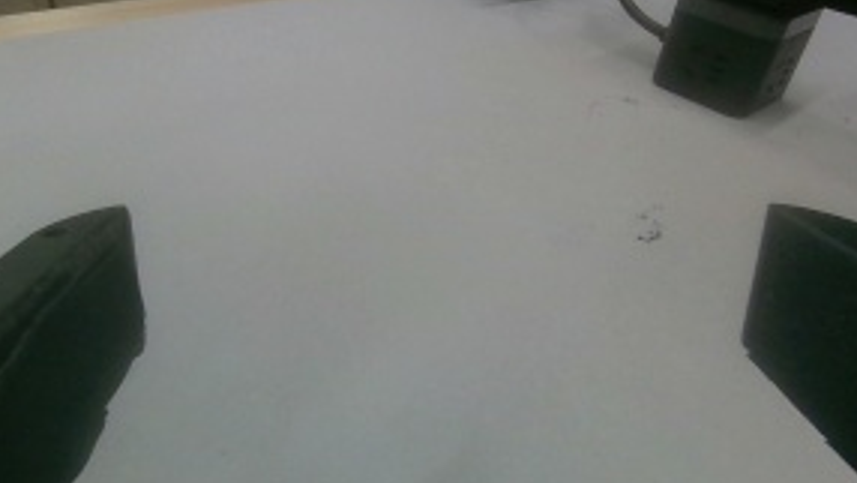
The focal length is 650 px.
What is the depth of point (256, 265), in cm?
22.3
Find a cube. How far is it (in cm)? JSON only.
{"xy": [735, 49], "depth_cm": 34.0}
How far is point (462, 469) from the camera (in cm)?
16.6
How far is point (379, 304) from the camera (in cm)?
21.3
